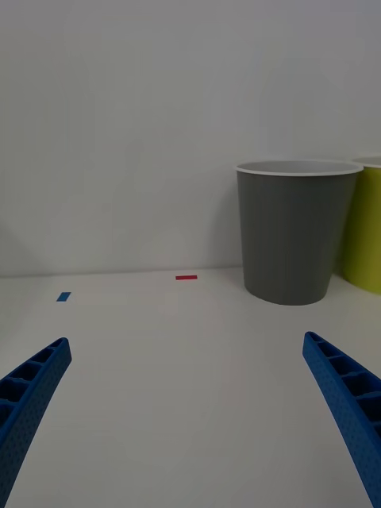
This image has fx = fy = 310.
Looking at this picture, how long is the gray bin?
[A] 15 cm
[B] 28 cm

B

Please report the distance between the lens and the gray bin.
[A] 15 cm
[B] 27 cm
[C] 9 cm
[D] 48 cm

D

is the gray bin over 30 cm wide
[A] Yes
[B] No

B

